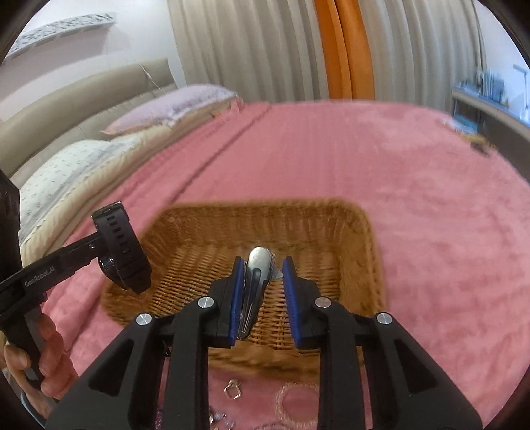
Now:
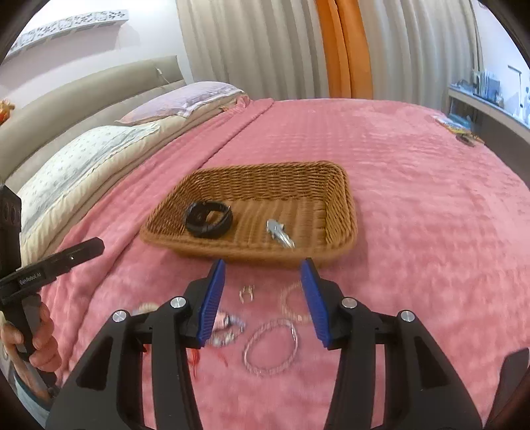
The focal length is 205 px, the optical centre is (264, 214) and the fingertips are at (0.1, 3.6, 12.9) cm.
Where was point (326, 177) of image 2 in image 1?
[341, 222]
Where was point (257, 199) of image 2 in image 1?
[247, 248]
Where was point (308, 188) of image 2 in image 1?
[315, 235]
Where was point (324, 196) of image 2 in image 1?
[336, 248]
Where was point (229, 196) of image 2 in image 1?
[212, 241]
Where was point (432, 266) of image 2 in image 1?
[463, 340]
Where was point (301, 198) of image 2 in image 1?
[305, 249]
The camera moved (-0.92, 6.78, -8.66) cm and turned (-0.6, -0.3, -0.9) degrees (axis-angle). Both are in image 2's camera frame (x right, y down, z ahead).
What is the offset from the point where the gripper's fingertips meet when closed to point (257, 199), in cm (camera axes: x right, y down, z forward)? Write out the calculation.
Match in image 1: (247, 248)
Lens distortion: small
Without the rotation = (247, 248) rotated by (0.6, 0.3, 0.9) degrees = (248, 246)
Parallax in y = 246 - 199 = 47 px
Pixels from centre = 246 - 214 = 32 px
Depth = (focal length * move down - pixels from centre * move ahead) / parallax = (205 * 6.78 - 32 * (-8.66)) / 47 = (1389.9 - (-277.12)) / 47 = 1667.02 / 47 = 35.5 cm
Right of the camera = (x - centre x) * depth / focal length = (257 - 264) * 35.5 / 205 = -1.2 cm
Down from the camera = (y - centre y) * depth / focal length = (199 - 214) * 35.5 / 205 = -2.6 cm
From the fingertips = (right, down, depth) - fingertips = (-1.2, -2.6, 35.5) - (0.1, 3.6, 12.9) = (-1.3, -6.2, 22.6) cm
Between the fingers? no
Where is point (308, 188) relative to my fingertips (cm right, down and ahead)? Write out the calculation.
Match in image 1: (315, 235)
Lens distortion: small
Without the rotation = (315, 235) rotated by (0.6, 0.3, 0.9) degrees = (316, 234)
Parallax in y = 234 - 188 = 46 px
Pixels from centre = 234 - 214 = 20 px
Depth = (focal length * move down - pixels from centre * move ahead) / parallax = (205 * 6.78 - 20 * (-8.66)) / 46 = (1389.9 - (-173.2)) / 46 = 1563.1 / 46 = 34.0 cm
Right of the camera: about 7.5 cm
Down from the camera: about -4.5 cm
From the fingertips = (right, down, depth) - fingertips = (7.5, -4.5, 34.0) - (0.1, 3.6, 12.9) = (7.4, -8.1, 21.1) cm
Between the fingers? no
